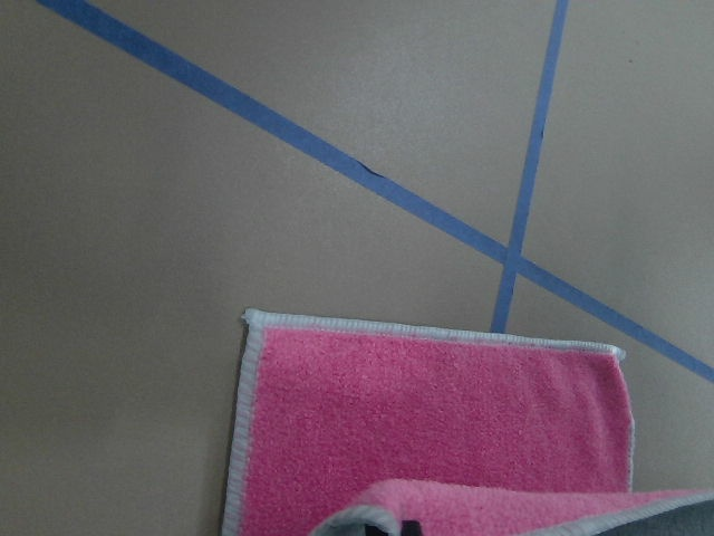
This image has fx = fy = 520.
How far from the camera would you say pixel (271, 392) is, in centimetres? 20.6 centimetres.
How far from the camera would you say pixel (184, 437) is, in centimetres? 19.2 centimetres.
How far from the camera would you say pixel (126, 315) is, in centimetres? 18.6 centimetres.
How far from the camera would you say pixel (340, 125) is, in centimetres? 23.9 centimetres.
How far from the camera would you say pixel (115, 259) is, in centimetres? 18.6 centimetres.
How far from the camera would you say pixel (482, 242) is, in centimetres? 27.4 centimetres.
